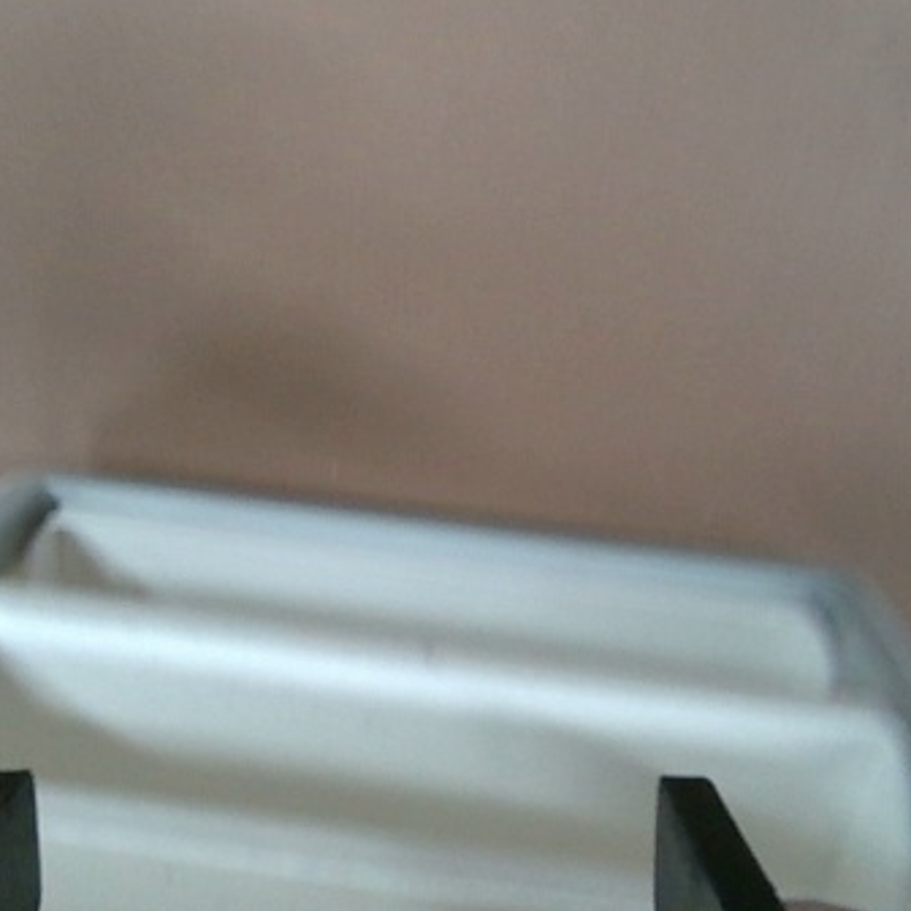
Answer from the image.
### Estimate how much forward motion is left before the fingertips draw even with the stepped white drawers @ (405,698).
Moving straight along its axis, the tool tip reaches the level of the stepped white drawers @ (405,698) after 0.110 metres.

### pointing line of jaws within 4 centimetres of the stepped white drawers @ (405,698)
Yes.

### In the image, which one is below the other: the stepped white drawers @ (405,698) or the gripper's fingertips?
The gripper's fingertips appear below the stepped white drawers @ (405,698) in the image.

